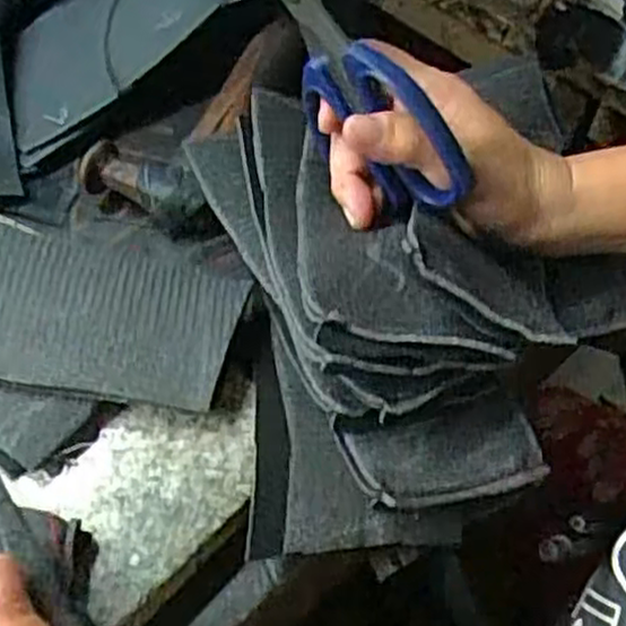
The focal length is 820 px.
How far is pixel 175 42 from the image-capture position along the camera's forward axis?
47.8 cm

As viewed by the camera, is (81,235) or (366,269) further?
(81,235)

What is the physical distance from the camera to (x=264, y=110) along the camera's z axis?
1.357 feet

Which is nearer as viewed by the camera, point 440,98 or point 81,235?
point 440,98

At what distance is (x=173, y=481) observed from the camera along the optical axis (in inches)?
13.16

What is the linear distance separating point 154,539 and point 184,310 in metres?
0.101

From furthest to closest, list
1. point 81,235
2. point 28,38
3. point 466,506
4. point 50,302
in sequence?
point 28,38
point 81,235
point 50,302
point 466,506

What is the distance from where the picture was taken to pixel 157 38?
0.478 meters

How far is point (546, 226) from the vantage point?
0.367 m

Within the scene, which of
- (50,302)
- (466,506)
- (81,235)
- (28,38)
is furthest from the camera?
(28,38)

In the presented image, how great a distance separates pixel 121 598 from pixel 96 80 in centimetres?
29.2

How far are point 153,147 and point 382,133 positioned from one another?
0.194 m

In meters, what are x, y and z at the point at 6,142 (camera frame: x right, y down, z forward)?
(-0.166, -0.093, 0.456)

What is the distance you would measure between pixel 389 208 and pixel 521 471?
13.2 centimetres

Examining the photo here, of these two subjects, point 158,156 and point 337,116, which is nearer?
point 337,116

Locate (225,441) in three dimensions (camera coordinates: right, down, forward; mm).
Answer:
(-36, 53, 342)

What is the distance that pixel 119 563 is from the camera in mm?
314

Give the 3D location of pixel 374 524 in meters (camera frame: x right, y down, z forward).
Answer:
(0.025, 0.084, 0.324)

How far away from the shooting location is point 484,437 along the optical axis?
34.5 cm

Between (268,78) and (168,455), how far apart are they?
0.247 metres

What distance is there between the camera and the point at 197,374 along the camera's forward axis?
0.343 meters

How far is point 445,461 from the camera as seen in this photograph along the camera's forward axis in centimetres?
33.6

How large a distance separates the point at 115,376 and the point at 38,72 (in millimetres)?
225
